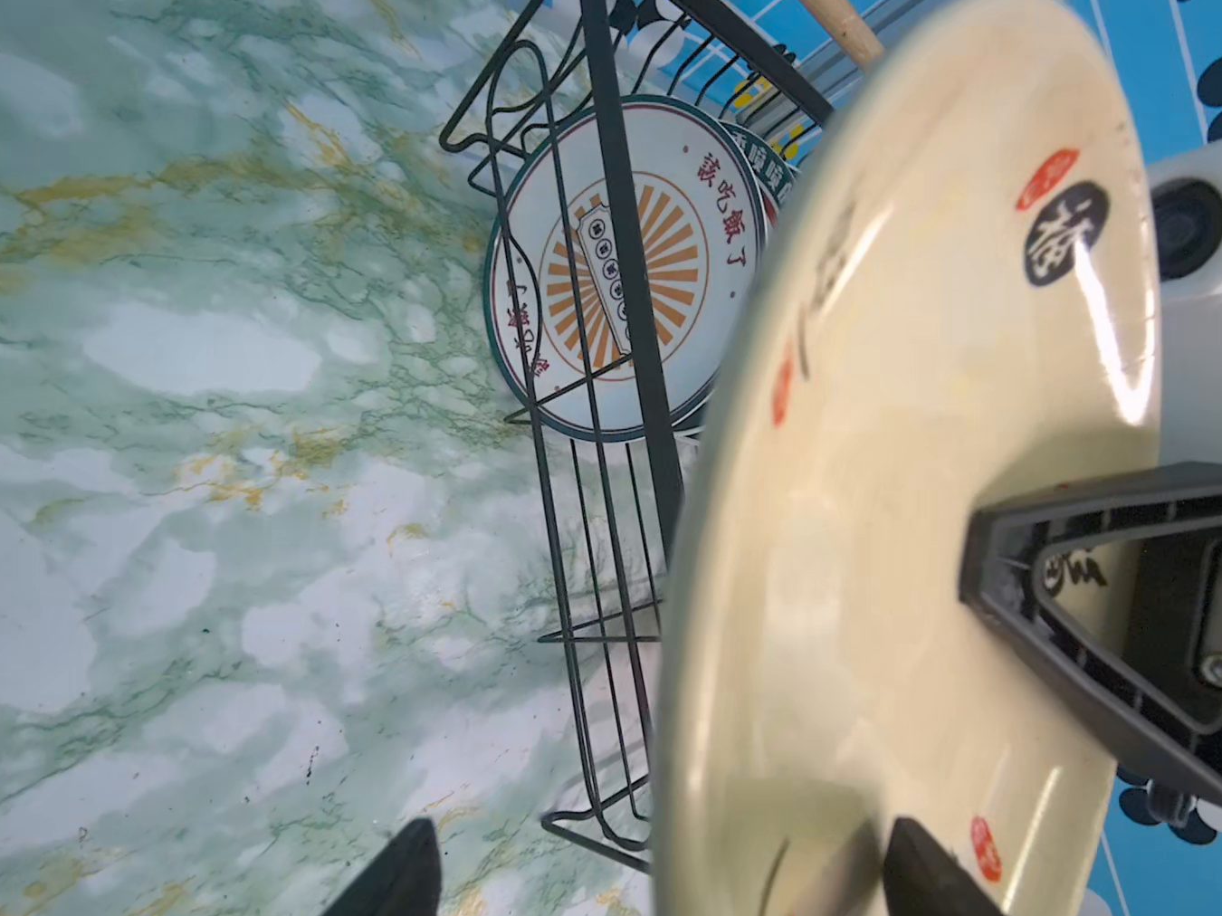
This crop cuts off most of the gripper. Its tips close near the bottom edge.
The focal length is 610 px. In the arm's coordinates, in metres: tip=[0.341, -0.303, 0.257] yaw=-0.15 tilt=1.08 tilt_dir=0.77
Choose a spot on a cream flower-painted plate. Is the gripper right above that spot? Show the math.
Cream flower-painted plate: pixel (941, 368)
Where the gripper would land: (214, 769)
Gap right in the image ≈ 0.011 m
Gap up in the image ≈ 0.065 m
Image right, in the arm's axes = (cos(yaw), sin(yaw)) = (cos(-0.15), sin(-0.15)) = (0.989, -0.149)
Image up, in the arm's axes = (-sin(yaw), cos(yaw)) = (0.149, 0.989)
Move = gap right × image right + gap up × image up = 0.011 × (0.989, -0.149) + 0.065 × (0.149, 0.989) = (0.021, 0.063) m
Goal = tip + move = (0.341, -0.303) + (0.021, 0.063) = (0.362, -0.240) m
Length of the move = √(0.021² + 0.063²) = 0.066 m
Lined up (within 0.02 m)? 0.066 ≥ 0.02, so no
